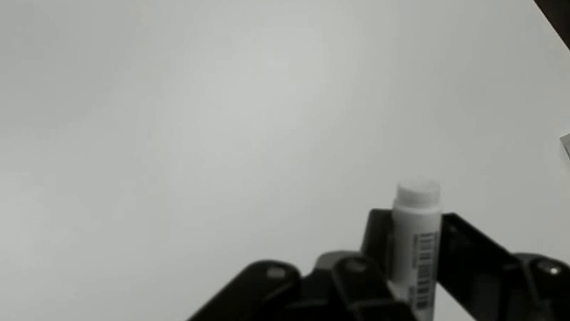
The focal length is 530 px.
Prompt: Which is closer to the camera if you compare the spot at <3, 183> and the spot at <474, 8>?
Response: the spot at <3, 183>

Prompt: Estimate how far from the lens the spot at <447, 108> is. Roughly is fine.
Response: 47 cm

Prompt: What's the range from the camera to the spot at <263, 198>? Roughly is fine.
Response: 32 cm

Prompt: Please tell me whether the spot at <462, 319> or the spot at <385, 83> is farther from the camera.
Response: the spot at <385, 83>

